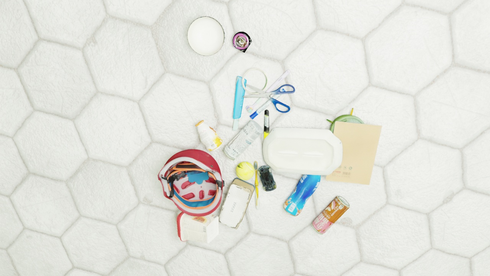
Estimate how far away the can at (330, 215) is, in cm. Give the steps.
Edge pixels: (345, 199), (315, 229)
Physical span ≈ 15.2 cm
Span in pixels = √((345 − 315)² + (229 − 199)²) = 42 px
Focal length ≈ 350 px
Distance = focal length × physical span / span in pixels = 350 × 15.2 / 42 = 126.7 cm
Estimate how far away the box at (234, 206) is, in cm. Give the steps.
Edge pixels: (245, 181), (226, 225)
Physical span ≈ 17.4 cm
Span in pixels = √((245 − 226)² + (225 − 181)²) = 48 px
Distance = focal length × physical span / span in pixels = 350 × 17.4 / 48 = 126.9 cm
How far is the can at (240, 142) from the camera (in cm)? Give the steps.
Edge pixels: (258, 124), (227, 156)
Physical span ≈ 15.3 cm
Span in pixels = √((258 − 227)² + (156 − 124)²) = 45 px
Distance = focal length × physical span / span in pixels = 350 × 15.3 / 45 = 119.0 cm
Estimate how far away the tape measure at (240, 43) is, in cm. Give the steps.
Edge pixels: (233, 36), (249, 45)
Physical span ≈ 5.8 cm
Span in pixels = √((249 − 233)² + (45 − 36)²) = 18 px
Distance = focal length × physical span / span in pixels = 350 × 5.8 / 18 = 112.8 cm
